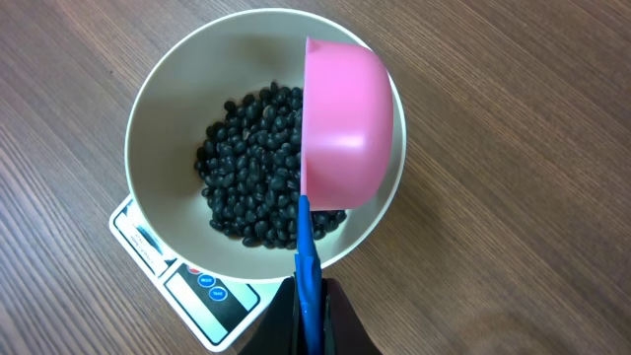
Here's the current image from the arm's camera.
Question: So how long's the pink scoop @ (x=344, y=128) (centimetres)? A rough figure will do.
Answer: approx. 7cm

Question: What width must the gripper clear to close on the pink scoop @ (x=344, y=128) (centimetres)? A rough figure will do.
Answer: approx. 4cm

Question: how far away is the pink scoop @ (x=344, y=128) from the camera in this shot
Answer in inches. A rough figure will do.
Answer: approx. 5in

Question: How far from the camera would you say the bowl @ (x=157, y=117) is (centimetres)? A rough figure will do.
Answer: approx. 21cm

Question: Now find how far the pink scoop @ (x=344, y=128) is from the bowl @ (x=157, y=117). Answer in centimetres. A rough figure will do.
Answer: approx. 15cm

